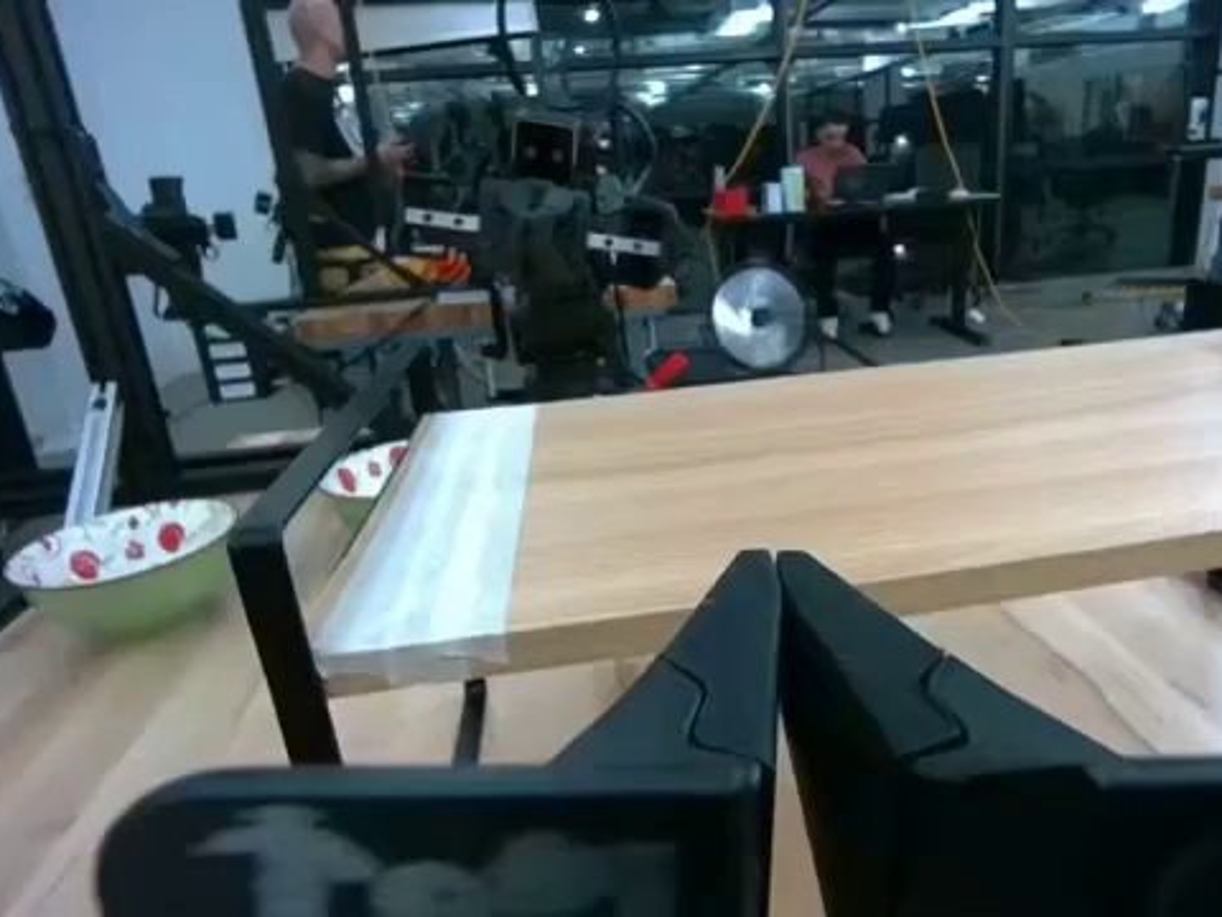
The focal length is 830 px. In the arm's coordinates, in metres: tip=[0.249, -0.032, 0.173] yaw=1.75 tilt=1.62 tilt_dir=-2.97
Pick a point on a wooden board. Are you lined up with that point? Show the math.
Wooden board: at (1017, 475)
Spot straight below the gripper: (813, 884)
Offset right in the image ≈ 0.081 m
Offset up in the image ≈ 0.145 m
Image right, in the arm's axes = (cos(yaw), sin(yaw)) = (cos(1.75), sin(1.75)) = (-0.178, 0.984)
Image up, in the arm's axes = (-sin(yaw), cos(yaw)) = (-0.984, -0.178)
Move = offset right * image right + offset up * image up = 0.081 * (-0.178, 0.984) + 0.145 * (-0.984, -0.178) = (-0.157, 0.054) m
Target = tip + move = (0.249, -0.032) + (-0.157, 0.054) = (0.092, 0.022) m
Distance to move = sqrt((-0.157)^2 + 0.054^2) = 0.166 m
Lined up (within 0.02 m)? 0.166 >= 0.02, so no
